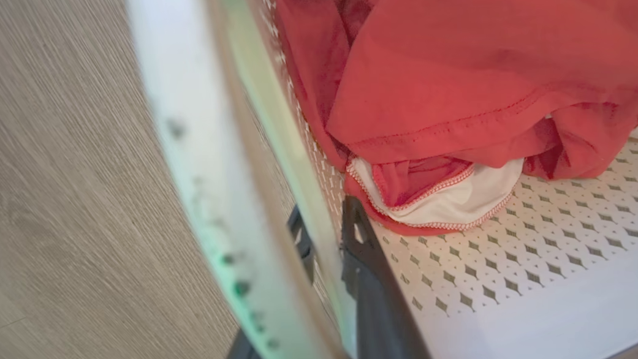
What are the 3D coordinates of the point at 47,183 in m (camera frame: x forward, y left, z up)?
(0.247, 0.218, -0.003)

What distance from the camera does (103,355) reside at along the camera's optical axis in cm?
31.4

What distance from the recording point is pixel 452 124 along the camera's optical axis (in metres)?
0.131

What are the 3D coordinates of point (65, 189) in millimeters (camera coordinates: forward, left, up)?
(249, 204, -8)

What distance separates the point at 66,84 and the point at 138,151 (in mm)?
68

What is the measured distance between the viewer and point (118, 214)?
259 mm

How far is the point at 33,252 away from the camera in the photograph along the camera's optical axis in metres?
0.267

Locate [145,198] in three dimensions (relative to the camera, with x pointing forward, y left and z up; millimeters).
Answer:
(256, 143, -15)

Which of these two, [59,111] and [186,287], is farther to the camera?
[186,287]

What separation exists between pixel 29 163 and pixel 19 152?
0.011 m

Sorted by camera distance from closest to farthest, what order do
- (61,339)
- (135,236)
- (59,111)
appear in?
(59,111) → (135,236) → (61,339)

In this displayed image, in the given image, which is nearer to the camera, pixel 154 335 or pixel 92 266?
pixel 92 266

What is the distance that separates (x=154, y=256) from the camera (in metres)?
0.276

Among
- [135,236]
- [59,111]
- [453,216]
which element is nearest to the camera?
[453,216]

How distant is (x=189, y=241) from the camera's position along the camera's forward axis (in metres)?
0.273

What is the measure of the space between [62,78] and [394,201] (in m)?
0.253

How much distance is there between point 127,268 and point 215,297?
0.082 m

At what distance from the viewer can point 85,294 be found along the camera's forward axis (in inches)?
11.24

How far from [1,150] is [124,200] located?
96 millimetres

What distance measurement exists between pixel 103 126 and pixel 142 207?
7.1 cm

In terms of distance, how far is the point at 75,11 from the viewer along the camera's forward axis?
0.212m

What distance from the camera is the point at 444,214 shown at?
16.1 centimetres

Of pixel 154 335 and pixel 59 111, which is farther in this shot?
pixel 154 335
